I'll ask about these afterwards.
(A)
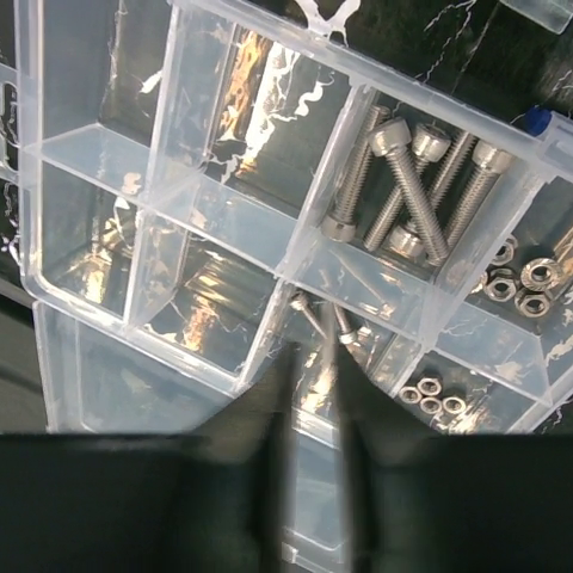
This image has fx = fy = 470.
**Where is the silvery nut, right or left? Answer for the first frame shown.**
Right.

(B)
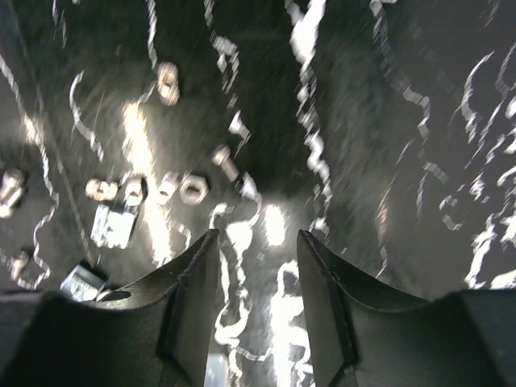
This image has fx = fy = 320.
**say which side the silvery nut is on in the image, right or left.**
Left.

